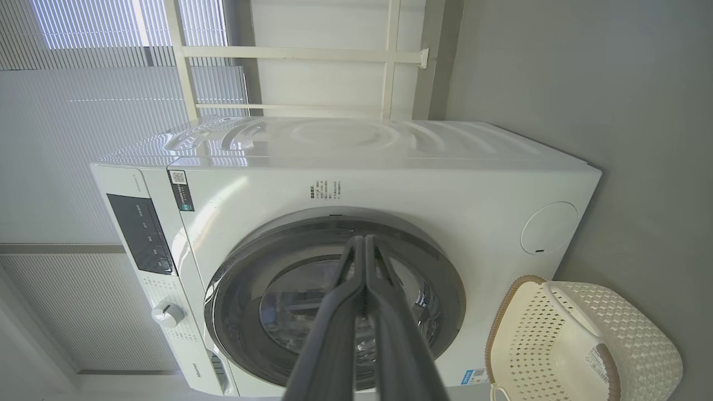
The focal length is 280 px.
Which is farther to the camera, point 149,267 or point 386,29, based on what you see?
point 386,29

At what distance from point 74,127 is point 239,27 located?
70.1cm

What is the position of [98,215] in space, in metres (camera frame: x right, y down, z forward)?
(-1.098, 0.071, 1.125)

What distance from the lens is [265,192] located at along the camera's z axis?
372mm

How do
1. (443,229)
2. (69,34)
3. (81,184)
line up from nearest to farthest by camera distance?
(443,229) → (69,34) → (81,184)

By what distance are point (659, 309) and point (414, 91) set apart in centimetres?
92.6

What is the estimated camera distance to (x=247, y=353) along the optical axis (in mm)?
464

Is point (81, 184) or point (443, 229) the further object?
point (81, 184)

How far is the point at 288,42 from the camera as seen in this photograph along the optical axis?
947 millimetres

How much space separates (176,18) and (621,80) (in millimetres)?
1067

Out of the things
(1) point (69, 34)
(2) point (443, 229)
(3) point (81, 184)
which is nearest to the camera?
(2) point (443, 229)

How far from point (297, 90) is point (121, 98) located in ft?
2.009

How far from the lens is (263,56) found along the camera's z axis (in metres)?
0.926

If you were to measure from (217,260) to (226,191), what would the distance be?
117 millimetres

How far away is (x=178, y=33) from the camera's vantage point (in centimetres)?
80.1

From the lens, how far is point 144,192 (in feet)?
1.212

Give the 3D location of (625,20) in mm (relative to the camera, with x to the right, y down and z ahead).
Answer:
(380, -252, 361)

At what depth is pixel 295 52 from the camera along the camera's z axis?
0.949 m

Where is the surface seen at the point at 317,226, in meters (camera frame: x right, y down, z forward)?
(-0.051, 0.037, 0.361)

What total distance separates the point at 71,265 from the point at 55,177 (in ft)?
1.440

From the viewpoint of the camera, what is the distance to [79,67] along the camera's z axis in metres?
0.869

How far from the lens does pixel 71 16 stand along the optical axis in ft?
2.649

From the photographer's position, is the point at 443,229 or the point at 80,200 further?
the point at 80,200
